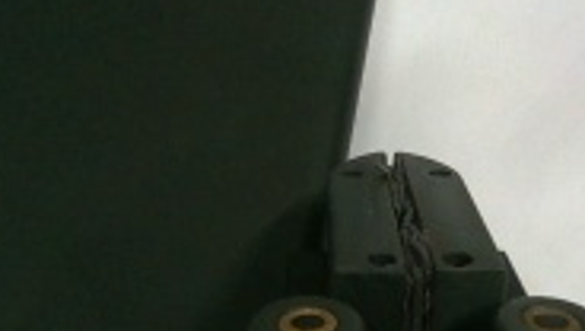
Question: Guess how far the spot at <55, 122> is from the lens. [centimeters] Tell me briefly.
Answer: The estimated depth of the spot at <55, 122> from the camera is 11.9 centimeters.

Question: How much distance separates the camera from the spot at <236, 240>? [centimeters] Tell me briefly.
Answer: The range from the camera to the spot at <236, 240> is 10.4 centimeters.

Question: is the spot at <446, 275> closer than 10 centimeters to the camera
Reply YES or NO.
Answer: YES

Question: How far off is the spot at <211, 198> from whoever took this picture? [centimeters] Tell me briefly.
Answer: Relative to the camera, the spot at <211, 198> sits at a depth of 11.3 centimeters.

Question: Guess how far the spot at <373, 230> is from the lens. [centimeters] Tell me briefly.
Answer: The distance between the lens and the spot at <373, 230> is 8.5 centimeters.

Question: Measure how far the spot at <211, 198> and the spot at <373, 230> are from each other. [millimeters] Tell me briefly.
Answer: From the spot at <211, 198> to the spot at <373, 230> it is 37 millimeters.

